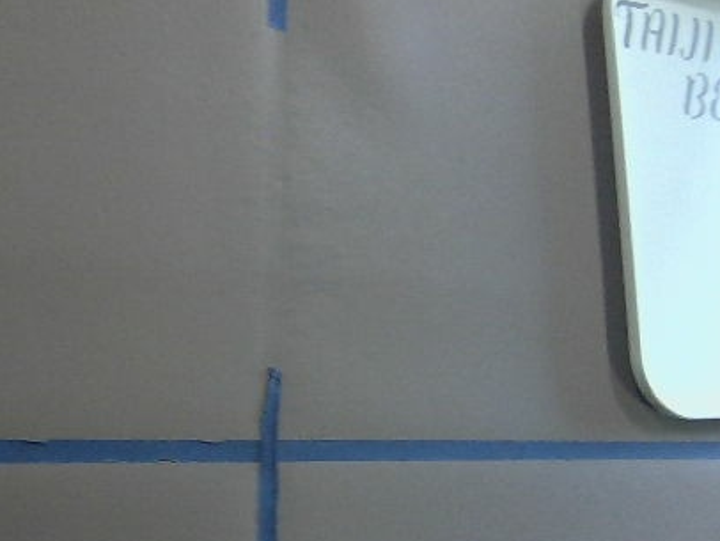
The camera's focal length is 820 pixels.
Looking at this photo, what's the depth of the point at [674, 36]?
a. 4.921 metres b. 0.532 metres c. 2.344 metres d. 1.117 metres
b
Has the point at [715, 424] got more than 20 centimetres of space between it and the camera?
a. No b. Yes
b
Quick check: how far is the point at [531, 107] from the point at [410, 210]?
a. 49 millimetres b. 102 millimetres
b
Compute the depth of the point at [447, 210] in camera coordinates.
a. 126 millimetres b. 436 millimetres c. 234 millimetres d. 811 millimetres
b
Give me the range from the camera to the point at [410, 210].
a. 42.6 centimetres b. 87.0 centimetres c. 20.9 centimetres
a
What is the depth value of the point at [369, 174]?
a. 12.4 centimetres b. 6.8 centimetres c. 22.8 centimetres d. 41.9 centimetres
d
